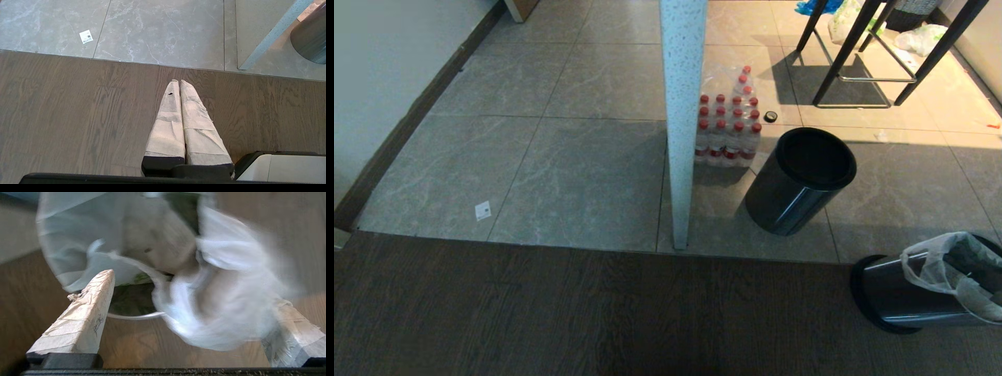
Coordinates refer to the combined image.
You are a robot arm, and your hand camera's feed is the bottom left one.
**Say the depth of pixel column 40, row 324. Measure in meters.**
It's about 0.626 meters away.

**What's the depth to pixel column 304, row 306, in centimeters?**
It's 50.9 centimeters away.

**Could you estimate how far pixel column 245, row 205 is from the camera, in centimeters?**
The depth is 45.4 centimeters.

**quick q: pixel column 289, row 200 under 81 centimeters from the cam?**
Yep.

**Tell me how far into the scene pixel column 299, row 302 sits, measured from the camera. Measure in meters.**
About 0.506 meters.

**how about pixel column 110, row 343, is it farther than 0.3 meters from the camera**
Yep.

